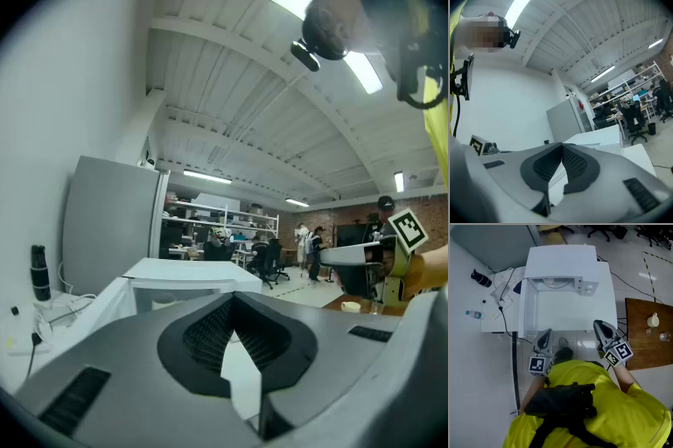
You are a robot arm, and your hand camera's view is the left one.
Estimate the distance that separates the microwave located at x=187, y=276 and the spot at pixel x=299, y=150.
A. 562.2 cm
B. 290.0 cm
B
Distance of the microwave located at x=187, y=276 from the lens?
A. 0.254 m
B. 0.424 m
B
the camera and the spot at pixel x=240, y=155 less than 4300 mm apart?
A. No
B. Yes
B
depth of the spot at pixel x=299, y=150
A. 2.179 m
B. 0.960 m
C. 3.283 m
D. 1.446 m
A
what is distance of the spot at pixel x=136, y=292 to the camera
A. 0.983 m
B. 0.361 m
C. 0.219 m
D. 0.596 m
B
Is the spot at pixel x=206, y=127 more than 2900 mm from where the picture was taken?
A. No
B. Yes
A
